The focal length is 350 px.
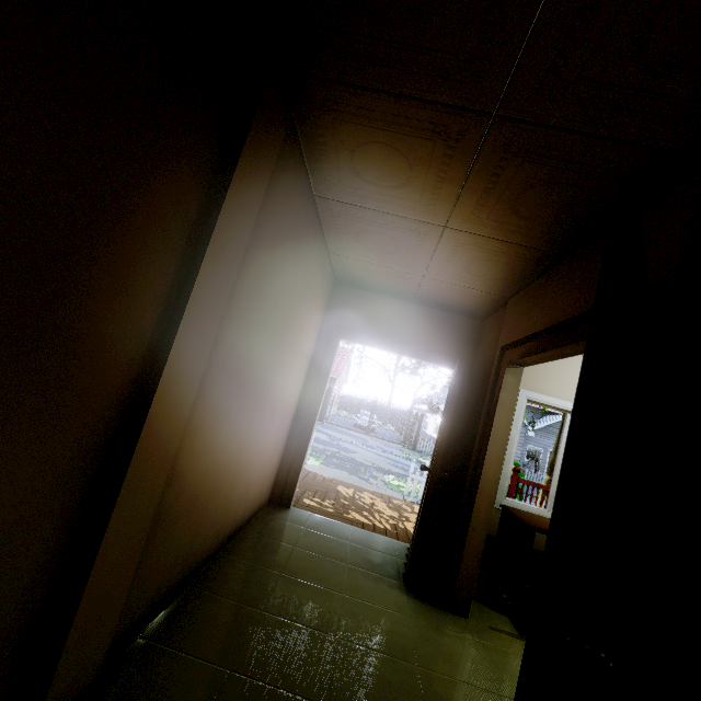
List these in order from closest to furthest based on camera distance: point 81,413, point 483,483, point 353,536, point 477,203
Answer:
point 81,413
point 477,203
point 483,483
point 353,536

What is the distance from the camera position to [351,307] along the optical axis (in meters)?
4.43

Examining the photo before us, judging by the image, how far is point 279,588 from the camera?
2504mm

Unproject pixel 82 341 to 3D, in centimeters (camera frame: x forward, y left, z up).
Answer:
(97, 74, 3)

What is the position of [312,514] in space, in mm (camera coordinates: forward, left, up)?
(4148, 447, -1938)

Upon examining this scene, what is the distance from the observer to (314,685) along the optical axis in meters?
1.78

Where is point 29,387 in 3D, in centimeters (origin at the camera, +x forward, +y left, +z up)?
(86, 79, -9)

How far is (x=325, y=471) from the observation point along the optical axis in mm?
10539

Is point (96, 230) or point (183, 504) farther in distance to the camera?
point (183, 504)

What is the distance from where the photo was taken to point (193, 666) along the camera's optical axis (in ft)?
5.53

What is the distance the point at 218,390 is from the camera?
6.31 ft

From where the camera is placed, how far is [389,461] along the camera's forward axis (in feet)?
55.6

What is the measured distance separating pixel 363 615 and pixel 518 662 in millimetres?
1133

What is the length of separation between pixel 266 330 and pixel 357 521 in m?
3.03

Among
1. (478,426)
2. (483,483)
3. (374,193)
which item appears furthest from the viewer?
(478,426)

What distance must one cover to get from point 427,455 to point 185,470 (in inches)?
952

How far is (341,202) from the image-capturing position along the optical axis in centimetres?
260

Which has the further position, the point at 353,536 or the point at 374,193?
the point at 353,536

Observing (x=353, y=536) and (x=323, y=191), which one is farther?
(x=353, y=536)

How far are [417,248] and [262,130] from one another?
1.74 meters

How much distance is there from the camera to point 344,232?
10.1 feet

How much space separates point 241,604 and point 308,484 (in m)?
3.14

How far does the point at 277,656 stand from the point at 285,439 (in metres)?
2.28
